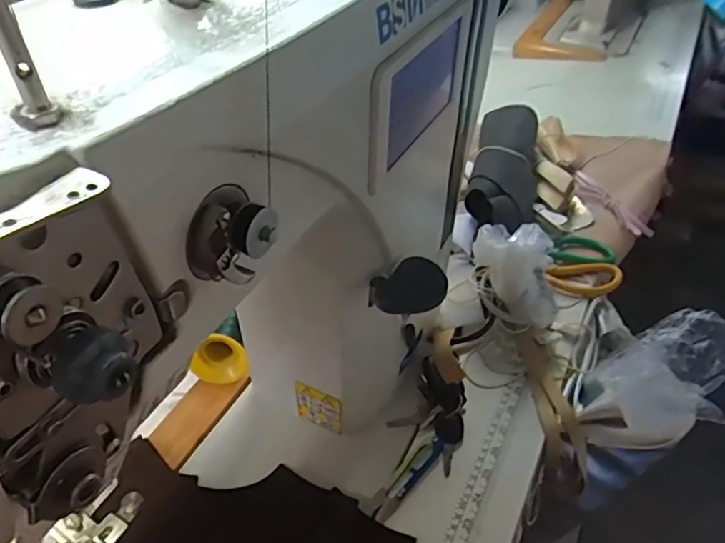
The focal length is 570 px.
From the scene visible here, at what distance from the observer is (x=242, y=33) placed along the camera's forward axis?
227 millimetres

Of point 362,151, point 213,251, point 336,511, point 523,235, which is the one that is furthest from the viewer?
point 523,235

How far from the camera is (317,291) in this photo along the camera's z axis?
0.426 m

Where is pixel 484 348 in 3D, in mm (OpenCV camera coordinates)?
(132, 83, 613)

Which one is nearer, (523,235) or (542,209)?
(523,235)

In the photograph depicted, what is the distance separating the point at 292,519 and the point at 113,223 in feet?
1.249

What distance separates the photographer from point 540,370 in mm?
587

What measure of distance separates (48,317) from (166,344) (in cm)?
8.0

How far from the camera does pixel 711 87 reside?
1.559 metres

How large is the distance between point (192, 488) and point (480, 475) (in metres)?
0.256

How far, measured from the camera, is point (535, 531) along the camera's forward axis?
1072mm

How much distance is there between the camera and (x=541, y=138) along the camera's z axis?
0.854 meters

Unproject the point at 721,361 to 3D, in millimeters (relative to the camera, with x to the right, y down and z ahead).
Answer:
(342, 86, 542)

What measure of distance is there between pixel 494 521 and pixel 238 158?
39.8 cm

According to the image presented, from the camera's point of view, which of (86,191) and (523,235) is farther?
(523,235)

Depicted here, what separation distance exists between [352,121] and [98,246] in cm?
17.4

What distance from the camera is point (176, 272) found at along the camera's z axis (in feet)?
0.717

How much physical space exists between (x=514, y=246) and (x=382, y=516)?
29.1 centimetres

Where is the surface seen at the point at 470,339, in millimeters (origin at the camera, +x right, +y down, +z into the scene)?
(121, 76, 635)

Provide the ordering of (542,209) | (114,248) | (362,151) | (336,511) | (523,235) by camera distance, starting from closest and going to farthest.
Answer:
1. (114,248)
2. (362,151)
3. (336,511)
4. (523,235)
5. (542,209)

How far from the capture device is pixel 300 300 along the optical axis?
44.3 centimetres

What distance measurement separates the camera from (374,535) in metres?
0.480

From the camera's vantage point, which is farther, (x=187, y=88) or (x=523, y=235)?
(x=523, y=235)
